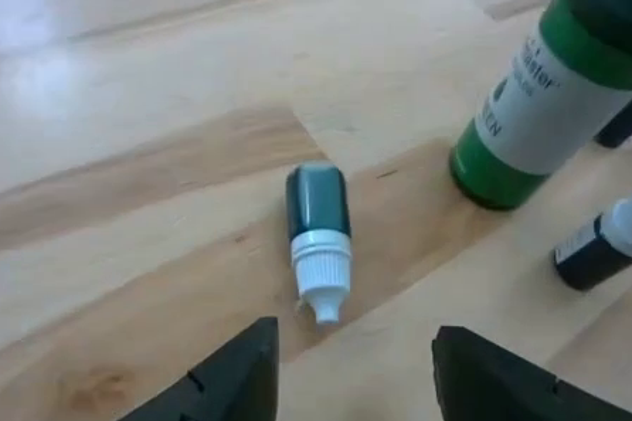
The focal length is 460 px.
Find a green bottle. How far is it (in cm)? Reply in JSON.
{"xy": [601, 43], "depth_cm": 11.1}
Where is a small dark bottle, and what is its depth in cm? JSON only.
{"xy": [619, 238], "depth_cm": 13.7}
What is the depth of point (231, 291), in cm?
13.4
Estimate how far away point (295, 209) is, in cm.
13.4
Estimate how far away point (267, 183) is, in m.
0.153
